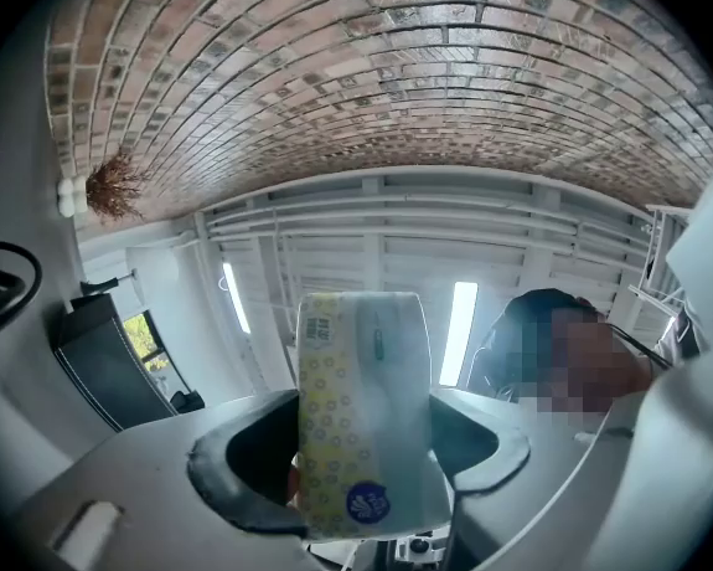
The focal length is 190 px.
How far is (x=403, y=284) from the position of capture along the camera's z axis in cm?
196.1

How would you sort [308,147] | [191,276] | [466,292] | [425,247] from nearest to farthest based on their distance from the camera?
1. [308,147]
2. [466,292]
3. [425,247]
4. [191,276]

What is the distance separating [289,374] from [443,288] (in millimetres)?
3100

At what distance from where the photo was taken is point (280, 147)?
719 millimetres

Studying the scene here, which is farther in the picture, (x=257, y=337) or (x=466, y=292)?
(x=257, y=337)

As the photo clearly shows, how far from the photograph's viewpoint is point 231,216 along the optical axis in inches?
83.50

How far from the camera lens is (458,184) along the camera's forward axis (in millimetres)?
1451

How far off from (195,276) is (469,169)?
4.113 meters

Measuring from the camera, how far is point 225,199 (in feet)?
6.207

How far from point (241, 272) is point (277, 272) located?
2.833ft

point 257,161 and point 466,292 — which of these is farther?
point 466,292

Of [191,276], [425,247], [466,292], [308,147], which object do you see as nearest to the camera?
[308,147]

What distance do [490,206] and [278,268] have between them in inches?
97.40

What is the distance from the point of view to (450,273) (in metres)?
1.737

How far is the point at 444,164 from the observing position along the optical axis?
3.358 feet

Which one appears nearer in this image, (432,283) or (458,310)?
(458,310)

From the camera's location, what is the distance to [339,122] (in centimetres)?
54.6

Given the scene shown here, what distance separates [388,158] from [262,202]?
183.9 centimetres

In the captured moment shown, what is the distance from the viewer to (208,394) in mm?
2872

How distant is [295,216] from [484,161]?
159.2 cm

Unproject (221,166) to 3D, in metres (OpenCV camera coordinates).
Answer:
(-0.742, -0.665, 0.806)

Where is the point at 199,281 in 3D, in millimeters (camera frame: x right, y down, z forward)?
(-2905, -105, 2848)

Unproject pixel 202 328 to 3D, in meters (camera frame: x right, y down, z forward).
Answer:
(-2.931, 0.795, 2.909)
